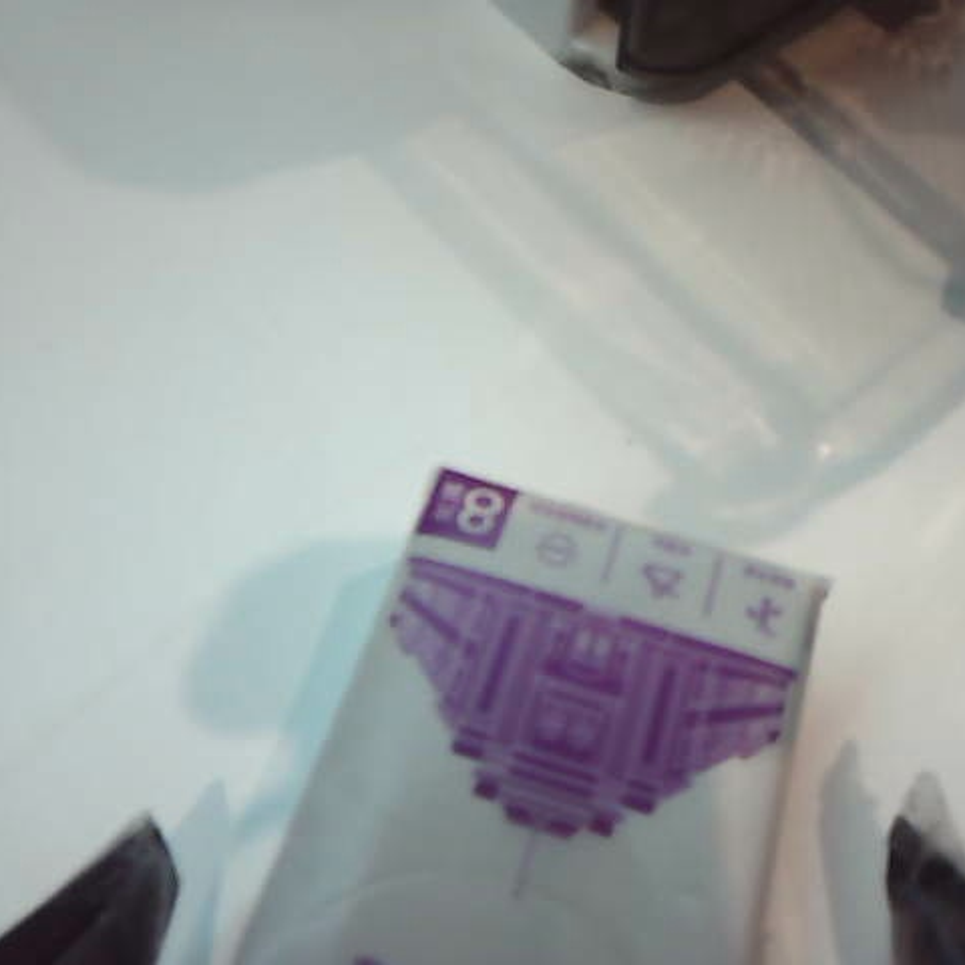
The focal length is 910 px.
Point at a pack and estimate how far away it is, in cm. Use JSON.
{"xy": [559, 762], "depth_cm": 10.2}
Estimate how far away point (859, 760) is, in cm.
13.6
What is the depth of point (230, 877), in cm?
12.0
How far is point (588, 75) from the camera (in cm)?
19.1
